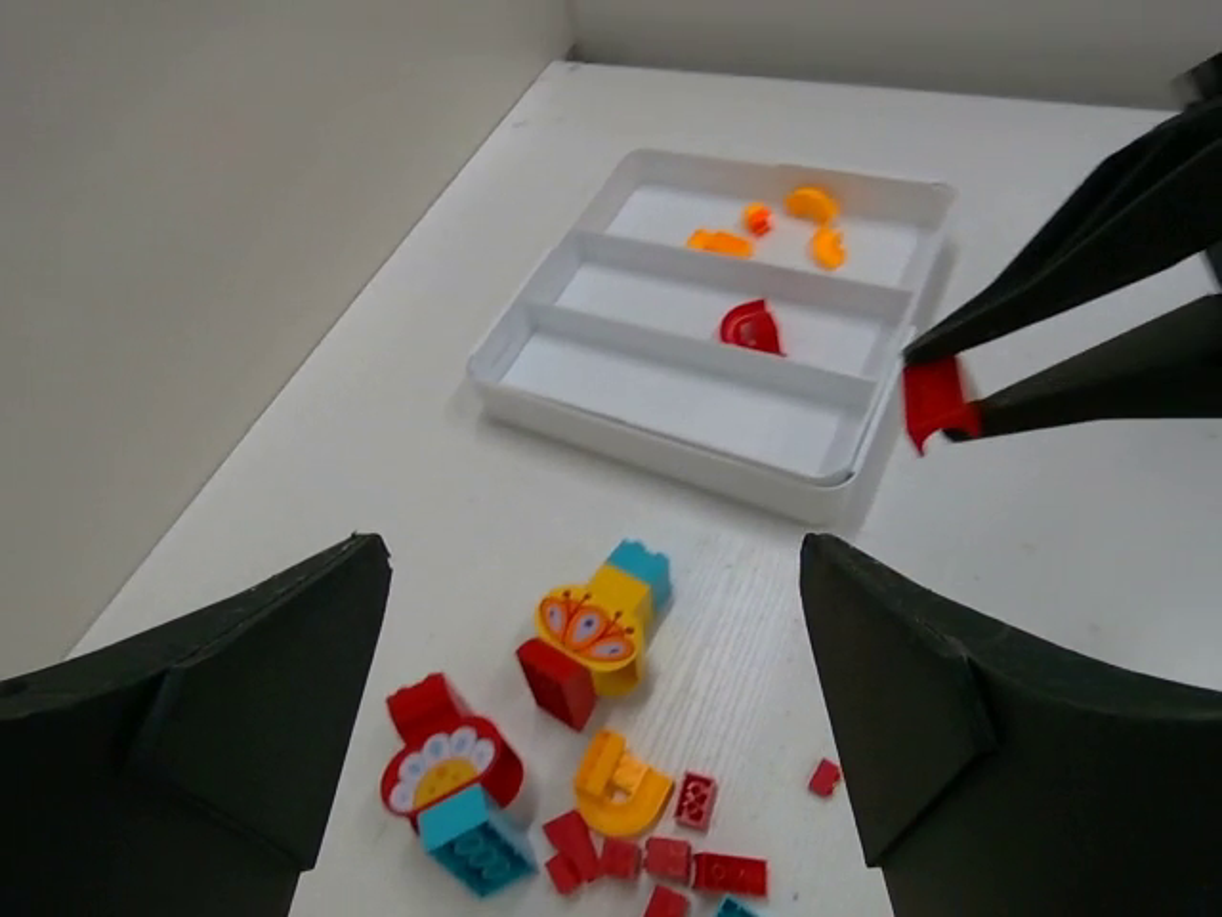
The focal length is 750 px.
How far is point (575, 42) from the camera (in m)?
0.833
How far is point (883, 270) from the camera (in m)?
0.541
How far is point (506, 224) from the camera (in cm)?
65.4
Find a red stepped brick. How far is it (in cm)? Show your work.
Location: (697, 791)
Edges: (690, 828), (701, 776)
Size in the image = sqrt((701 - 690)^2 + (828 - 776)^2) = 53 px
Physical size ≈ 2.5 cm
Distance from the camera = focal length * physical size / size in the image = 750 * 2.5 / 53 = 35.4 cm
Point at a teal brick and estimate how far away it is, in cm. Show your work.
Location: (468, 835)
Edges: (447, 870), (503, 818)
Size in the image = sqrt((503 - 447)^2 + (870 - 818)^2) = 76 px
Physical size ≈ 3.6 cm
Distance from the camera = focal length * physical size / size in the image = 750 * 3.6 / 76 = 35.5 cm
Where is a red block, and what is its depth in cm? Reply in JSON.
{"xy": [562, 682], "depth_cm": 36.3}
